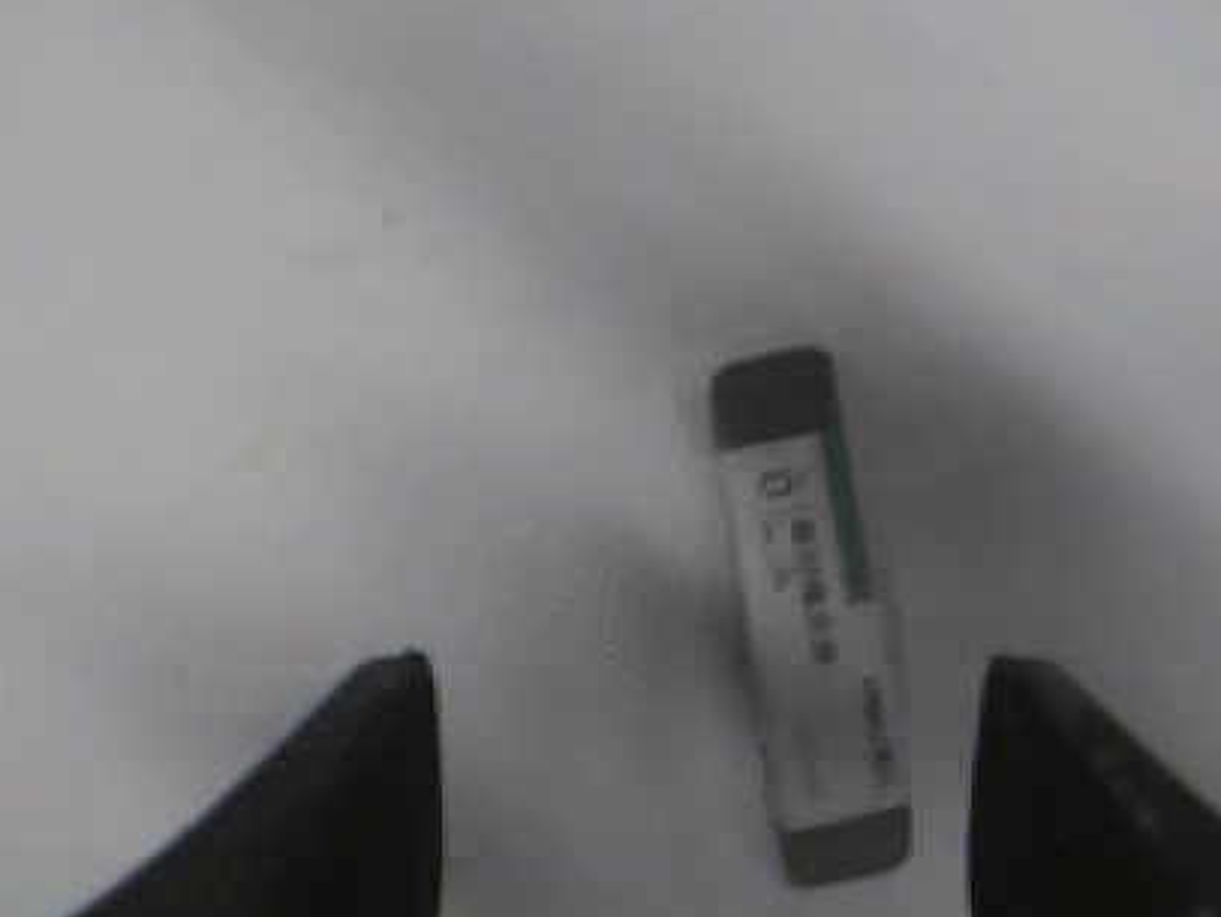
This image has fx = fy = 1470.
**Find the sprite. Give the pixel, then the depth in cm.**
I don't see any sprite in this image.

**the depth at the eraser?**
17.5 cm

